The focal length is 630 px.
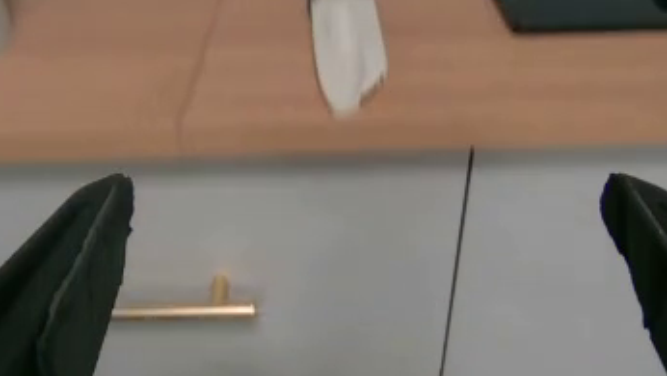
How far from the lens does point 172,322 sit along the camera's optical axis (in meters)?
0.48

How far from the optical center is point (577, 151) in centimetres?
38.1

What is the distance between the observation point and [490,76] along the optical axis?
0.37 metres

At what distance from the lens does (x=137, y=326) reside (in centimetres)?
47.8

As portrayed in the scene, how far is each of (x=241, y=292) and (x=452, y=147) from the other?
7.72 inches

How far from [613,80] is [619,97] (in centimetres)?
1.4

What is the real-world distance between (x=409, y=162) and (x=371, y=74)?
5.9 cm

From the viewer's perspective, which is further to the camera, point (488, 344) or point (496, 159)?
point (488, 344)

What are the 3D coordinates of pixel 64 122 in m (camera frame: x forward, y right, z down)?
(0.345, -0.148, -0.036)

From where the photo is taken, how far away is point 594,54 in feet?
1.27

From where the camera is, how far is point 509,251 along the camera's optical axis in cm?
45.4

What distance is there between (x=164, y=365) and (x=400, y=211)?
0.828 ft

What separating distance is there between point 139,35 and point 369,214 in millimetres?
187

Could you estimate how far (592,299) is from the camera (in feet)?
1.63

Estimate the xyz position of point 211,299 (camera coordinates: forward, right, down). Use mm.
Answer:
(460, -90, 82)

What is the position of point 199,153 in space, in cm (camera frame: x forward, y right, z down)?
(35.6, -7.6, -1.9)

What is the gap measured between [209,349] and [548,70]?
331 mm

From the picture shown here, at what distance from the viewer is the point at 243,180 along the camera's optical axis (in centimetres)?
38.3

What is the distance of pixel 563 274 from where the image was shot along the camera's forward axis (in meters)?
0.47
